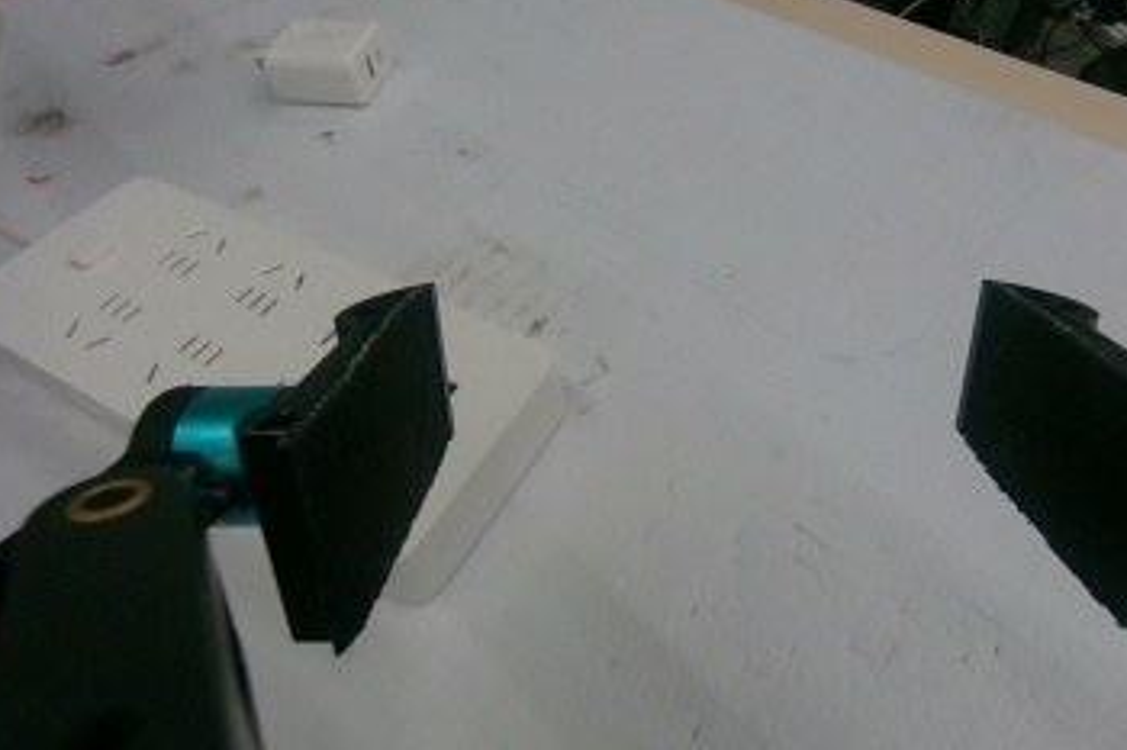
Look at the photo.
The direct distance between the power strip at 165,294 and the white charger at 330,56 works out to 169 millimetres.
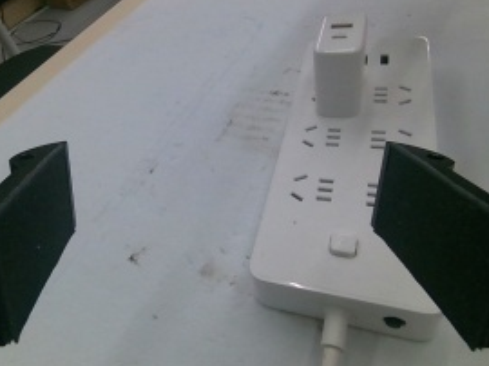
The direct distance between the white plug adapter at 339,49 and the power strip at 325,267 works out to 122 millimetres.
